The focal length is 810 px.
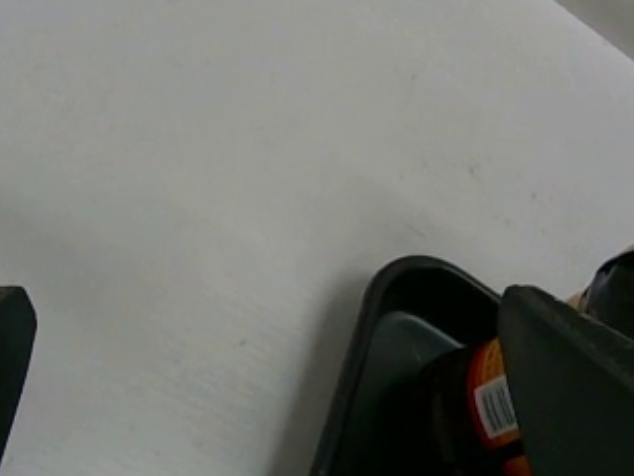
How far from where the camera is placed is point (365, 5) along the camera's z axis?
0.444 metres

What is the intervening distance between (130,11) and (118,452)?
192 millimetres

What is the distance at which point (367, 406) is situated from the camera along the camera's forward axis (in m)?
0.316

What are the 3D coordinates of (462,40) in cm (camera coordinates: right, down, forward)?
(8.6, -11.8, 47.9)

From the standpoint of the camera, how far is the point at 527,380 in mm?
134

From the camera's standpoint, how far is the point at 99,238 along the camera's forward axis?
288mm

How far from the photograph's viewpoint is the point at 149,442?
0.864ft

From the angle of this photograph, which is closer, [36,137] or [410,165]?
[36,137]

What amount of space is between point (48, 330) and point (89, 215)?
0.158 ft

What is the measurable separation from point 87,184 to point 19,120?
3.5cm

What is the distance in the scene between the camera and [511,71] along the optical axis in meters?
0.492

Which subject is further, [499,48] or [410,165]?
[499,48]

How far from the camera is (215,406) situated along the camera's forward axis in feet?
0.925

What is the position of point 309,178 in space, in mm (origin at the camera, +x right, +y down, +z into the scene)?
(-3, -27, 359)

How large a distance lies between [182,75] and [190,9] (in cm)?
4.2

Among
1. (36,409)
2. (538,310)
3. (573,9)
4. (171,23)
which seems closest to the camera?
(538,310)

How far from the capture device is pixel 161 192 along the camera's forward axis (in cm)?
31.2

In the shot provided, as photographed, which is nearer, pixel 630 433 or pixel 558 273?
pixel 630 433

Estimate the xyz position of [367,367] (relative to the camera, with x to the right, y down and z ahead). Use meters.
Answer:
(0.020, 0.052, 0.325)

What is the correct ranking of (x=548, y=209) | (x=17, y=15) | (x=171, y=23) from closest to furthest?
(x=17, y=15) → (x=171, y=23) → (x=548, y=209)

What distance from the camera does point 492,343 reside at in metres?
0.295

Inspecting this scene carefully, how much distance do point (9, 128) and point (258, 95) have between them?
0.388 feet

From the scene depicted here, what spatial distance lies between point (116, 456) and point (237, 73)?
18.4 cm
